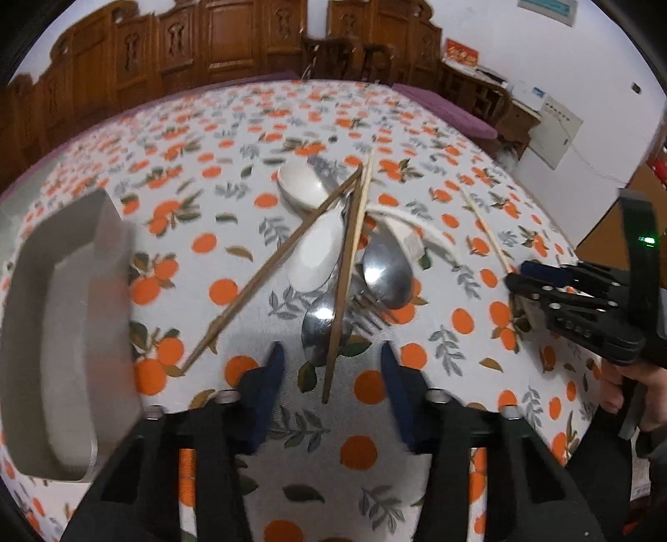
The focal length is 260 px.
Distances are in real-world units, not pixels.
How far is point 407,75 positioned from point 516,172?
38.84 inches

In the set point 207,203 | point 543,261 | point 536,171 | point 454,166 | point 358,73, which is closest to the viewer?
point 207,203

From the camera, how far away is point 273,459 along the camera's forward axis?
0.112m

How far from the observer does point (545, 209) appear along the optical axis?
1203 millimetres

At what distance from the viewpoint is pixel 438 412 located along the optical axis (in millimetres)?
70

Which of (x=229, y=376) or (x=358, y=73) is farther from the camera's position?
(x=358, y=73)

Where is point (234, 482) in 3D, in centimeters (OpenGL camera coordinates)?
(-2.4, -4.9, -4.6)

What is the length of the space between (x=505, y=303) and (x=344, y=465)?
185 millimetres

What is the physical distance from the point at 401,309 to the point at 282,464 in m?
0.126

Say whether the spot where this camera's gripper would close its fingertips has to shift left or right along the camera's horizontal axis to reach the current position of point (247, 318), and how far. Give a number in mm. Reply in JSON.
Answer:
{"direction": "left", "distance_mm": 54}

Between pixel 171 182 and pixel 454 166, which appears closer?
pixel 171 182

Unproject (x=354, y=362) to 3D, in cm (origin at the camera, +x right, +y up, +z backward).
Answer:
(1.3, -4.8, -15.0)

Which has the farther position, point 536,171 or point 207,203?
point 536,171

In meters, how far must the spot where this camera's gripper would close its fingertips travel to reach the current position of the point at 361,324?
0.039

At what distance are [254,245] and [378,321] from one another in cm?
10.6

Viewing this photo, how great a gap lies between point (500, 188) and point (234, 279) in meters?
0.380

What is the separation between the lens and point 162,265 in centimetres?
16.6

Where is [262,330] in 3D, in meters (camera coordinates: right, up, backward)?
(-0.043, -0.029, -0.153)

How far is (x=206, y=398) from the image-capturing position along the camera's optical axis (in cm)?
12.4

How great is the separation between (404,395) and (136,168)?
0.368 m

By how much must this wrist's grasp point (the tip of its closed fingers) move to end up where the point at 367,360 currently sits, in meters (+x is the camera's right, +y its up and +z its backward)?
(0.021, -0.012, -0.021)

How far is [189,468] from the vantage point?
3.86 inches

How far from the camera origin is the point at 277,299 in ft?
0.542

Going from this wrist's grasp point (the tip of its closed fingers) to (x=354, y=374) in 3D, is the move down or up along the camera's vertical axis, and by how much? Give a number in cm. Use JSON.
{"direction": "down", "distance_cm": 1.9}

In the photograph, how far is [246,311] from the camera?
158 mm

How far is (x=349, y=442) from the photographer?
0.403ft

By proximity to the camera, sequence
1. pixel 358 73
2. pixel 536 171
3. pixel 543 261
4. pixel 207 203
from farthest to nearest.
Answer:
pixel 536 171
pixel 358 73
pixel 543 261
pixel 207 203
